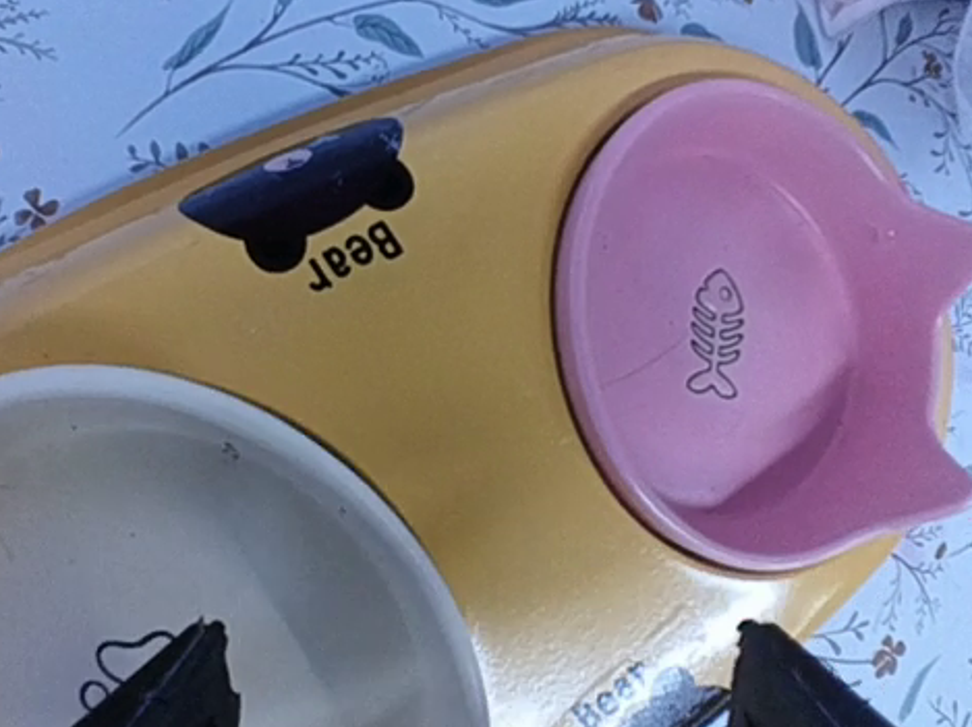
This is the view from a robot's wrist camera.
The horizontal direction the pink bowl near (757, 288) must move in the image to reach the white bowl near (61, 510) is left.
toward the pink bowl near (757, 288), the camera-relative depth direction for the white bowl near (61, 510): farther
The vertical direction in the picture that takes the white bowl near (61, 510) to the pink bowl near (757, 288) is up.
